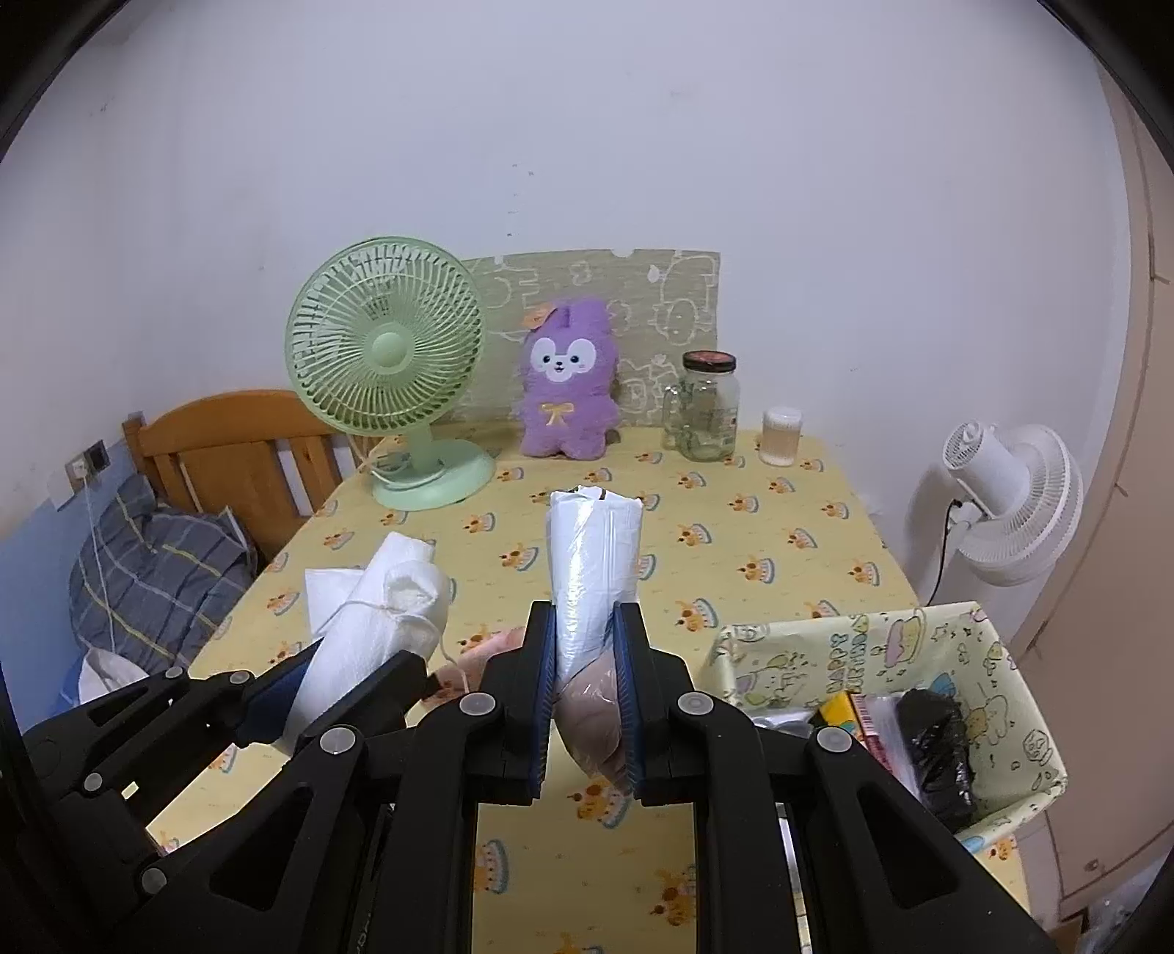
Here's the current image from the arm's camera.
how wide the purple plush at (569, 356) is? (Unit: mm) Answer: Approx. 123 mm.
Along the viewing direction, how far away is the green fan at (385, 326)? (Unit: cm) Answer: Approx. 38.0 cm.
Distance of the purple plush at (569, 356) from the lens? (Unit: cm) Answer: Approx. 58.1 cm.
